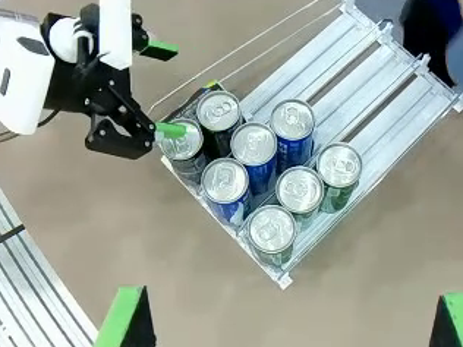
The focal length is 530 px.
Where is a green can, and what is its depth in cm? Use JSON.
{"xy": [337, 161], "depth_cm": 58.0}
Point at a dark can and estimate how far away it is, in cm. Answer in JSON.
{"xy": [292, 117], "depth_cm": 59.7}
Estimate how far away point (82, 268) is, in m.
0.68
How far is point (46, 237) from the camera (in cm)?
69.2
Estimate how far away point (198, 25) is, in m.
0.80
